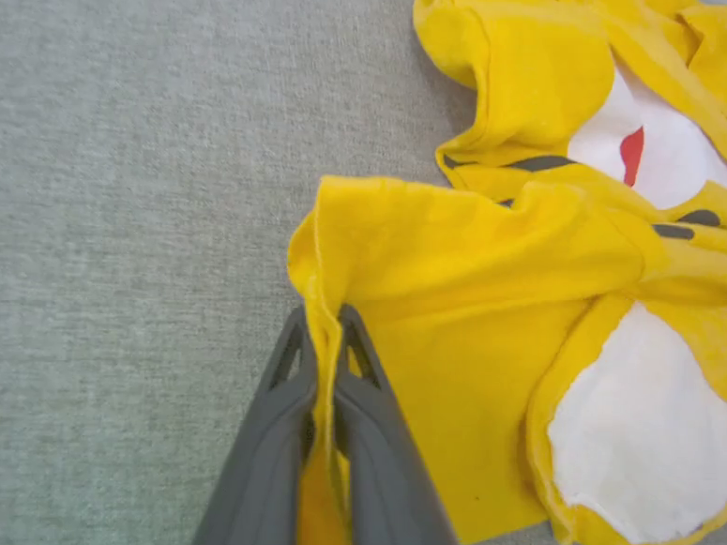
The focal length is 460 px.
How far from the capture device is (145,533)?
0.336ft

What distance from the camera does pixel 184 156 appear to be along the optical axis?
12.9 cm

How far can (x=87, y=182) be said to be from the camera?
11.7cm

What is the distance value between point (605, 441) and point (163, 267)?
128 millimetres

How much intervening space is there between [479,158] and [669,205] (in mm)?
75

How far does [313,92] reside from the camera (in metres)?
0.155

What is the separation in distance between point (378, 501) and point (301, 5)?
17.3 cm

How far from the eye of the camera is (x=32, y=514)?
0.313 feet

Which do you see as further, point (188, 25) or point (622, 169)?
point (622, 169)

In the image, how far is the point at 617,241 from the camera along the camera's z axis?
0.423ft

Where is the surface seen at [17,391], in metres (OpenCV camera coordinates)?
(-0.077, 0.027, 0.099)

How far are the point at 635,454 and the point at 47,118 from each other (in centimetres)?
18.6

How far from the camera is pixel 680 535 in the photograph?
13.1 cm

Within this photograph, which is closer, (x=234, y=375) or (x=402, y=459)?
(x=402, y=459)

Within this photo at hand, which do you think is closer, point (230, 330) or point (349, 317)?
point (349, 317)

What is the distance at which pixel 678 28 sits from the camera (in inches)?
8.63

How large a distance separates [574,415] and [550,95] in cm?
9.8

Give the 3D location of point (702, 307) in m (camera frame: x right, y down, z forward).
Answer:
(0.110, 0.011, 0.153)

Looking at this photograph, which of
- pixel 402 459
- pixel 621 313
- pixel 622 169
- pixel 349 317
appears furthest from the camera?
pixel 622 169

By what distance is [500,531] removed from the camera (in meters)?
0.135

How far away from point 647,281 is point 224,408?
12.8 centimetres

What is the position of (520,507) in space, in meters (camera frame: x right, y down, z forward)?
(0.045, 0.068, 0.138)

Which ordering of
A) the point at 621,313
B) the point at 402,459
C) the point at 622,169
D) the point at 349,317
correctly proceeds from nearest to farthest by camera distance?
1. the point at 402,459
2. the point at 349,317
3. the point at 621,313
4. the point at 622,169
